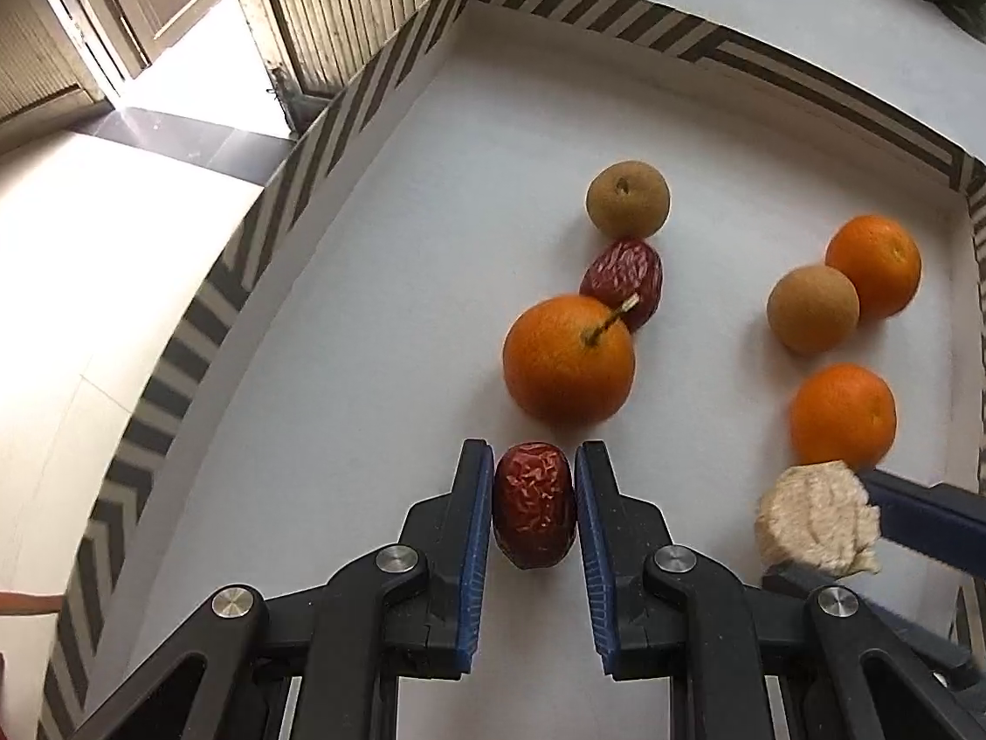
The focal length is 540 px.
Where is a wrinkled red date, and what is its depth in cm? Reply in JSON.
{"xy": [534, 500], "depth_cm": 11.1}
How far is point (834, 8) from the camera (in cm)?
23.6
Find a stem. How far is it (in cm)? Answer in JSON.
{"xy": [592, 334], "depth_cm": 11.7}
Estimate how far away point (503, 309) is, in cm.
15.2
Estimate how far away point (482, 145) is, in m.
0.17
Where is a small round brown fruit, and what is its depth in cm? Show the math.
Pixel: (626, 200)
Opposite edges: (586, 199), (670, 199)
Apparent span = 670 - 586 = 84 px
Physical span ~ 2.4 cm
Distance = focal length * physical span / apparent span = 540 * 2.4 / 84 = 15.4 cm
